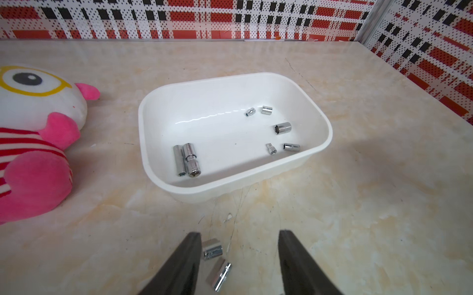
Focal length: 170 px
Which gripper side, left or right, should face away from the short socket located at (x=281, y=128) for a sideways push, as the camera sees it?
left
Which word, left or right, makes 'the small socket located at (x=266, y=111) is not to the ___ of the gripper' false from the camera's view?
right
